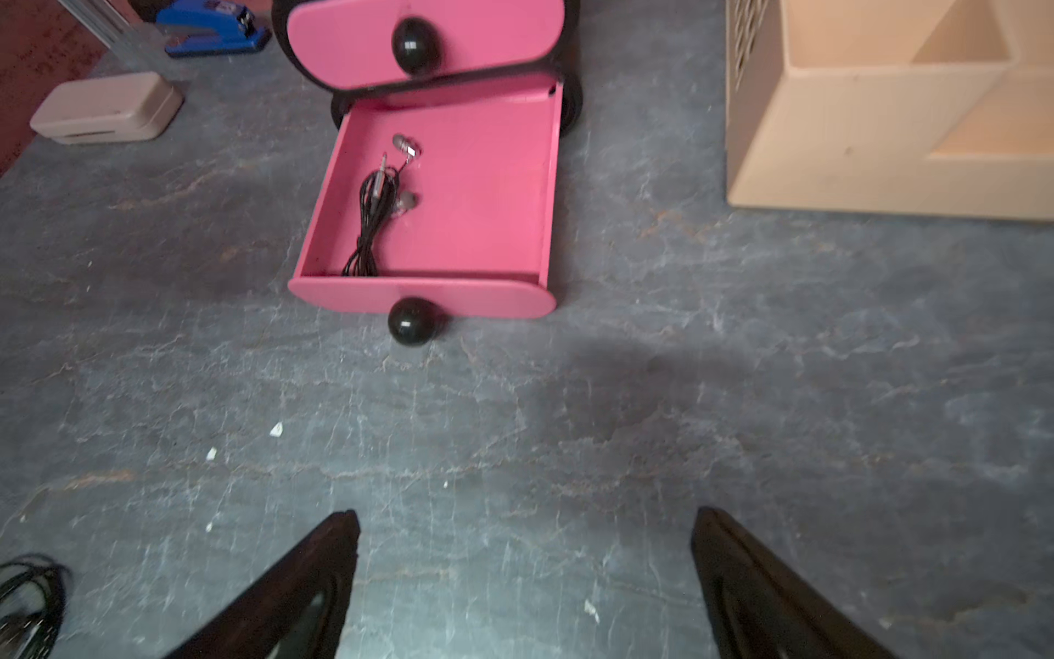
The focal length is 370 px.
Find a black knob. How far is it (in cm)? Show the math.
Position in the image: (415, 37)
Edges: (392, 49), (439, 44)
Size in the image = √((439 − 392)² + (49 − 44)²) = 47 px
True size ≈ 2.8 cm
Depth = focal length × true size ÷ size in the image = 370 × 2.8 ÷ 47 = 22.0 cm
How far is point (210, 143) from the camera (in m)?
0.394
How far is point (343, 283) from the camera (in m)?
0.231
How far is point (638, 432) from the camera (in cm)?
21.0
